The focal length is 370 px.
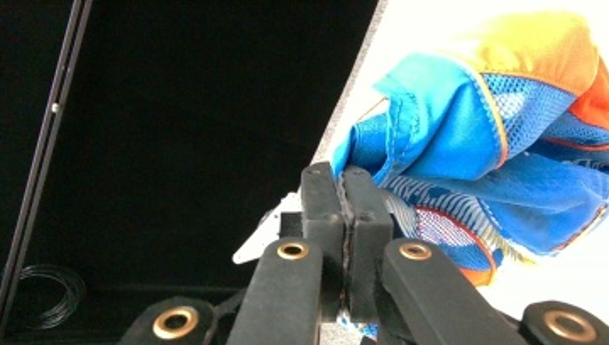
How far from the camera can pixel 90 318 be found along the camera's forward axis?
4.310 ft

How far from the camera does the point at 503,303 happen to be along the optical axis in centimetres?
36.4

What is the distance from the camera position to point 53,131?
981 mm

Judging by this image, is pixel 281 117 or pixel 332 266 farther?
pixel 281 117

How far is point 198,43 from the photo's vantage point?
1072 mm

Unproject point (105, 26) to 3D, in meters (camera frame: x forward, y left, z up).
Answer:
(0.955, 0.525, 0.387)

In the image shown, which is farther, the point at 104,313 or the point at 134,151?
the point at 104,313

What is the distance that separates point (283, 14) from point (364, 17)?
29.5 cm

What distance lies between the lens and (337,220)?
8.4 centimetres

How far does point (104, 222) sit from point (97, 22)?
0.625 metres

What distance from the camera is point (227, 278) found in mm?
1526

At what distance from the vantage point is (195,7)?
1028 millimetres

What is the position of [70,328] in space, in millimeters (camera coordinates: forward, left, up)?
(1280, 824, -551)

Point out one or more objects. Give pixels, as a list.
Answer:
- cloth (493,151)

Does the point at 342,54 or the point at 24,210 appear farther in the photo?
the point at 342,54

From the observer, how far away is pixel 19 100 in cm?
93.6

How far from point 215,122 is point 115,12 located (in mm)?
414

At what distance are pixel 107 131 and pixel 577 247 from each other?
113.0 centimetres
